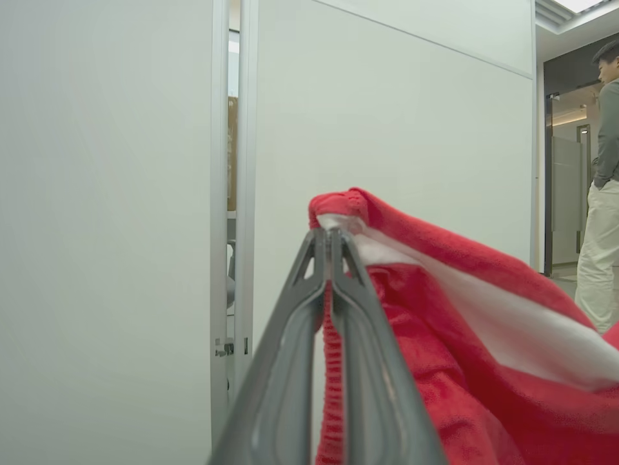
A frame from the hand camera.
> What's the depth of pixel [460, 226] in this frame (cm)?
Close to 90 centimetres.
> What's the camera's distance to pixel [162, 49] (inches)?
Pixel [162, 49] sits about 23 inches away.
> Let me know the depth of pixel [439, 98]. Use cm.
The depth is 86 centimetres.
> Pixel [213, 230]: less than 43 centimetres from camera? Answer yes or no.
No.
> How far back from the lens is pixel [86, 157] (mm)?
Roughly 551 millimetres.
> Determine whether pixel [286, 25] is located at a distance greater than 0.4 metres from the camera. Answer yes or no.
Yes.
